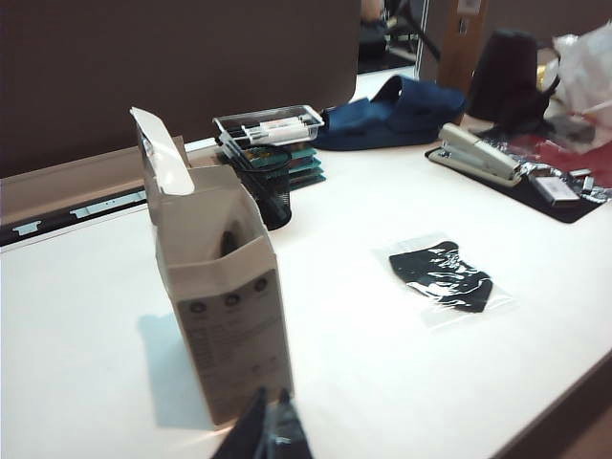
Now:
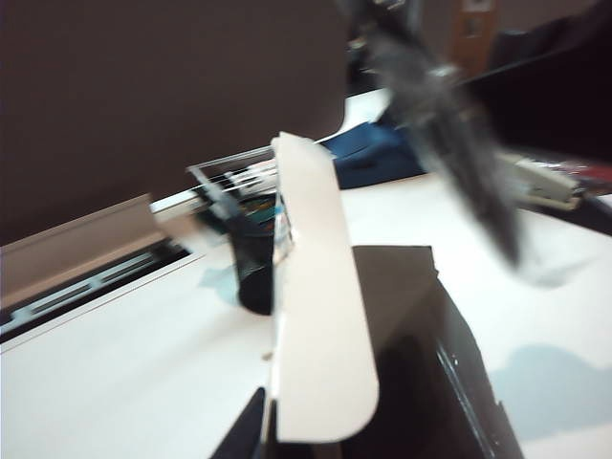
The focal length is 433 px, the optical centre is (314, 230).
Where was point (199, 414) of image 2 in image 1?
hidden
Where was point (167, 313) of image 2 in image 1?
hidden
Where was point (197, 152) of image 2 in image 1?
[223, 108]
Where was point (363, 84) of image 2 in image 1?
[385, 62]
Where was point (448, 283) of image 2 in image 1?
[390, 227]
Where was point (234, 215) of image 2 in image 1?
[236, 156]
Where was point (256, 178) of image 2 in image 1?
[261, 133]
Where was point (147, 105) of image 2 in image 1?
[187, 67]
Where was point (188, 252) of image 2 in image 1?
hidden
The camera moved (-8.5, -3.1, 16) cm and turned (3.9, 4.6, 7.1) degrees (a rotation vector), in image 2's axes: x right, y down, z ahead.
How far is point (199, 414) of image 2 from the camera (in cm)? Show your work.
In image 1: hidden, so can't triangulate
Depth ≈ 35.6 cm
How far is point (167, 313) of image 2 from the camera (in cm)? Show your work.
In image 1: hidden, so can't triangulate
Depth ≈ 46.4 cm
